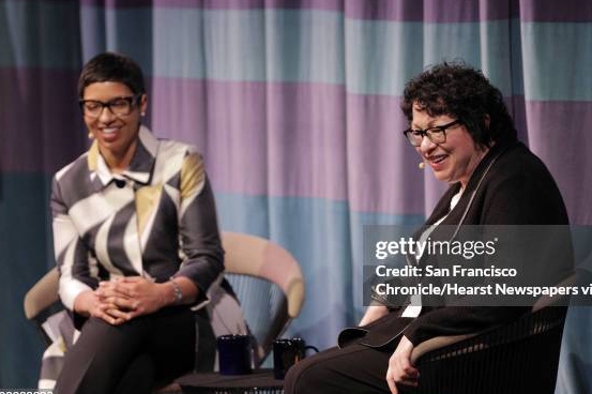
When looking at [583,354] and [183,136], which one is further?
[183,136]

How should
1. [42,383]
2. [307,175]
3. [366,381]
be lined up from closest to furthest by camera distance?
[366,381]
[42,383]
[307,175]

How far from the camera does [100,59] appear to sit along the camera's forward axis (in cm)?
616

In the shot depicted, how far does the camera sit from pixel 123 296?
569 centimetres

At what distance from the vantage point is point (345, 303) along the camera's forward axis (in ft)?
24.3

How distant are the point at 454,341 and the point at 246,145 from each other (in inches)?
124

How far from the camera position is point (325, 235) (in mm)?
7492

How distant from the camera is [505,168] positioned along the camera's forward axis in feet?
15.8

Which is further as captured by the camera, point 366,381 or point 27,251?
point 27,251

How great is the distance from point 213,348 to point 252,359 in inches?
4.7

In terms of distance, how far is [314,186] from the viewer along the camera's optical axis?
7.53 metres

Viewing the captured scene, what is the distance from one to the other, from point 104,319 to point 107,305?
0.16 ft

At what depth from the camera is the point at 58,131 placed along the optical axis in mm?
8159

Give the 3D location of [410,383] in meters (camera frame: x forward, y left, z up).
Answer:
(4.74, -0.26, -0.42)

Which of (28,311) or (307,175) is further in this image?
(307,175)

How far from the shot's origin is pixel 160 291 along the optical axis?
5775mm

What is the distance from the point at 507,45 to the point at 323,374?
190 cm

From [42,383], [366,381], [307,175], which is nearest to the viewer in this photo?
[366,381]

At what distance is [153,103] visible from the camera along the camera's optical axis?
8.02 metres

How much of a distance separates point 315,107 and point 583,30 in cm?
132

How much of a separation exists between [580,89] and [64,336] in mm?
1732

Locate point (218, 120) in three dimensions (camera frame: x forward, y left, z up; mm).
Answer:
(7821, 284, 282)

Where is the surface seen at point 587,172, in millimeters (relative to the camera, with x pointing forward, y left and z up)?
(6446, -886, 73)
